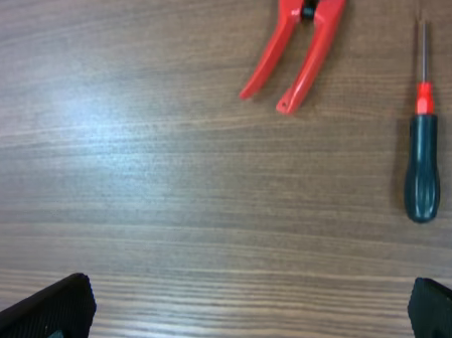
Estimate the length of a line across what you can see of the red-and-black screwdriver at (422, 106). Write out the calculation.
Actual span ≈ 15.0 cm
Opposite edges: (422, 20), (422, 222)
Span in the image = 222 - 20 = 202 px
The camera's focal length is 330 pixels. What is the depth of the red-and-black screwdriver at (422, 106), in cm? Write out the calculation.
Distance = focal length · actual span / span in the image = 330 · 15.0 / 202 = 24.5 cm
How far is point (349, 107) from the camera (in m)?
0.254
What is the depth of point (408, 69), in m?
0.245
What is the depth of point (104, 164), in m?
0.302
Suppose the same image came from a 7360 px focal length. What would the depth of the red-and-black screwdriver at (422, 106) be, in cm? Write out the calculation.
Distance = focal length · actual span / span in the image = 7360 · 15.0 / 202 = 546.5 cm
